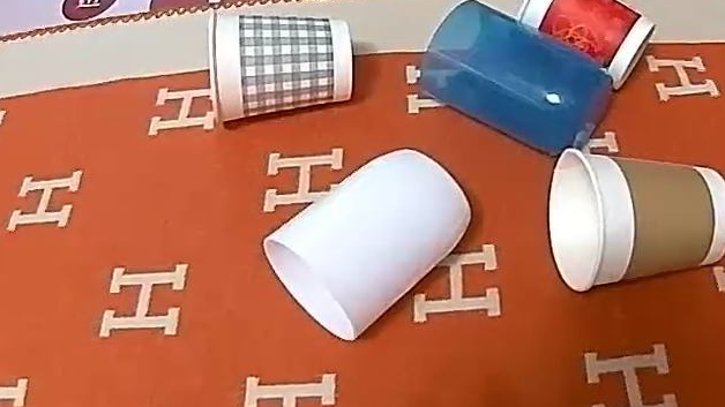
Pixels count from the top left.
[request] In the image, which direction should the red cup at [587, 19] be nudged to increase its distance from the white cup at [371, 241], left or right?
[1] right
[2] left
[reply] [1]
[request] If the robot collected items in top-down order as shown in the photo, which of the red cup at [587, 19] or the brown-sleeved paper cup at [640, 219] would be collected later?
[1] the red cup
[2] the brown-sleeved paper cup
[reply] [2]
[request] To get the blue plastic cup at [517, 75] more centred, should the arm rotate the camera a bit left?
[1] yes
[2] no
[reply] [2]
